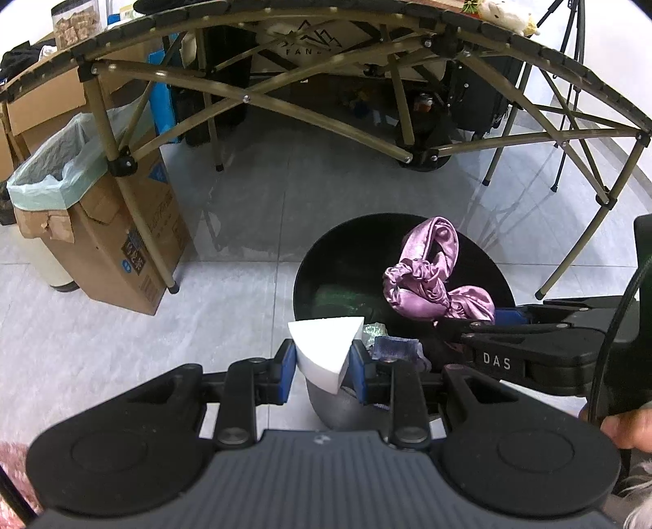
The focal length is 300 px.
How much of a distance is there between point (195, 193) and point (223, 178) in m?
0.095

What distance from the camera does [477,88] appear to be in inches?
26.83

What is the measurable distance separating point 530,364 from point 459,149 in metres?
0.311

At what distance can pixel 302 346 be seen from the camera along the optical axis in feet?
0.451

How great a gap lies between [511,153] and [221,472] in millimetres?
1369

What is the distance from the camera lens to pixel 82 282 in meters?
0.482

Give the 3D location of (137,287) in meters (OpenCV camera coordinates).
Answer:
(-0.337, 0.026, 0.478)

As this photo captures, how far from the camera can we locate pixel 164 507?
0.035m

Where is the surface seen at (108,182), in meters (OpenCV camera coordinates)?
(-0.313, -0.131, 0.346)

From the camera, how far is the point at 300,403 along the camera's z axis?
1.513 feet

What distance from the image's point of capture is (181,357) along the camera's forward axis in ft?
1.628

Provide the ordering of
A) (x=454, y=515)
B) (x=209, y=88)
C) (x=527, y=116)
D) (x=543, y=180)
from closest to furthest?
(x=454, y=515), (x=209, y=88), (x=543, y=180), (x=527, y=116)

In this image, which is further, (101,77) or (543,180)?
(543,180)

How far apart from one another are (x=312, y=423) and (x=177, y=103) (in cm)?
101.1

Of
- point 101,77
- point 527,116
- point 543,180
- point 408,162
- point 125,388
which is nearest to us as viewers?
point 408,162

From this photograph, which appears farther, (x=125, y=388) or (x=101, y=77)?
(x=101, y=77)

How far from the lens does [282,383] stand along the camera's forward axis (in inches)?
3.93

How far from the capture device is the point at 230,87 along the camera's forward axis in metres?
0.266

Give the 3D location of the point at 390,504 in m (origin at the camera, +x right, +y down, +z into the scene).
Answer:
(0.011, 0.040, 0.040)

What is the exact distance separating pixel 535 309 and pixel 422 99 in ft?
2.932

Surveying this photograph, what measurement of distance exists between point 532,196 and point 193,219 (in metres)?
1.067

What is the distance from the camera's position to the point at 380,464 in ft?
0.166

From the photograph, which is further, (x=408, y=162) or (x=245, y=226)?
(x=245, y=226)
